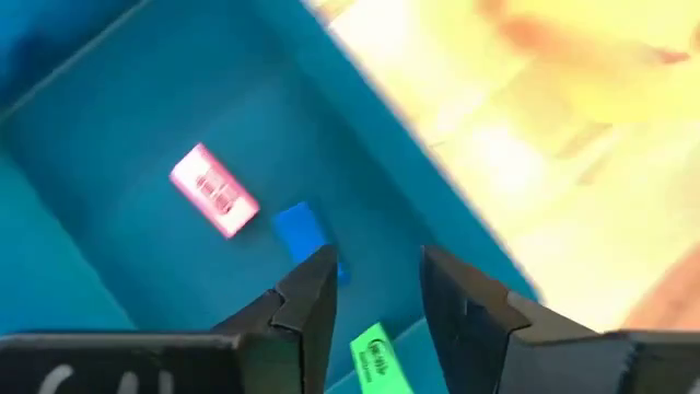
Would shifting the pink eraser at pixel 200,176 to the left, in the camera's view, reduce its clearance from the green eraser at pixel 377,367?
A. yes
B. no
B.
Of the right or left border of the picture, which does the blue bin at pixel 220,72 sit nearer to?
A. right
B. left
B.
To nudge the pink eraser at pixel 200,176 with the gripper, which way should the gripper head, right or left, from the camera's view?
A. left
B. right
A.
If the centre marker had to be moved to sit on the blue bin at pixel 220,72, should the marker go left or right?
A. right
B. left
B.
